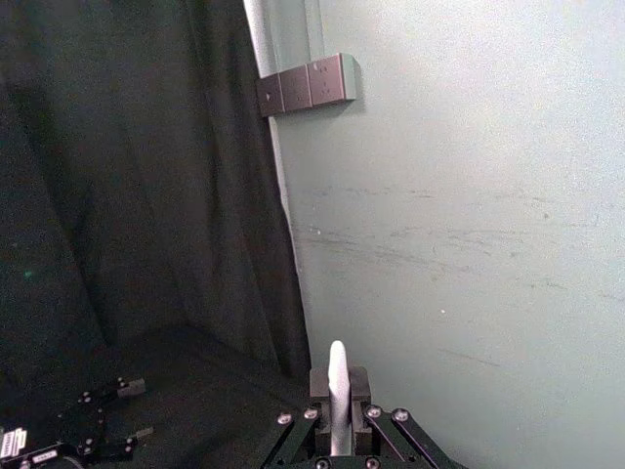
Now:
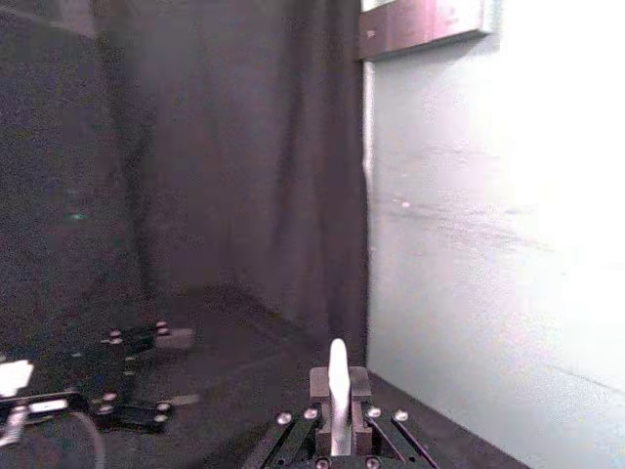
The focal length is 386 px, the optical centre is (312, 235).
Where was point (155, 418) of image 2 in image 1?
[125, 449]
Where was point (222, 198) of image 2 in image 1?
[162, 250]
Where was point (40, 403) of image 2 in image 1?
[38, 455]
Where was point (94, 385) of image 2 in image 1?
[76, 435]
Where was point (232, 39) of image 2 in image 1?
[150, 116]
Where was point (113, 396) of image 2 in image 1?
[91, 440]
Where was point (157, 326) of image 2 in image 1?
[118, 381]
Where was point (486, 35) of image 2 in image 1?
[353, 100]
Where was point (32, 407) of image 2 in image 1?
[33, 460]
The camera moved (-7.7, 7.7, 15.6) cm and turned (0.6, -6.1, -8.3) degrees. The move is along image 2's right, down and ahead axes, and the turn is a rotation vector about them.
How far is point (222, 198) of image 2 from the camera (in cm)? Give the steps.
In image 1: (162, 250)
Lens distortion: small
Without the rotation = (162, 250) rotated by (-0.6, 6.1, 8.3) degrees = (207, 235)
Parallax in y = 235 - 198 = 37 px
Pixels from centre = 235 - 235 = 0 px
Depth = (focal length * move down - pixels from centre * move ahead) / parallax = (386 * 7.7 - 0 * 15.6) / 37 = (2972.2 - 0) / 37 = 2972.2 / 37 = 80.3 cm
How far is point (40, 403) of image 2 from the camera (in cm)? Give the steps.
In image 1: (38, 455)
Lens distortion: small
Without the rotation = (38, 455) rotated by (-0.6, 6.1, 8.3) degrees = (68, 408)
Parallax in x = 68 - 40 = 28 px
Pixels from centre = 68 - 312 = -244 px
Depth = (focal length * move right - pixels from centre * move ahead) / parallax = (386 * (-7.7) - (-244) * 15.6) / 28 = (-2972.2 - (-3806.4)) / 28 = 834.2 / 28 = 29.8 cm
